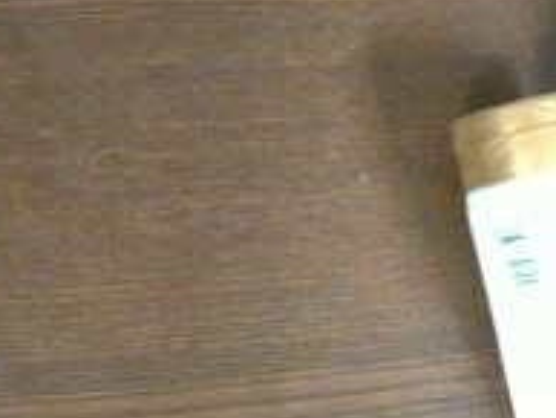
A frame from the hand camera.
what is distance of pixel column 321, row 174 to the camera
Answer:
About 35.9 cm
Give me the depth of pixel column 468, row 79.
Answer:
About 36.8 cm
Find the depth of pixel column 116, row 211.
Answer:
About 34.9 cm
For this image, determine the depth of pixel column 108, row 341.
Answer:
About 34.5 cm
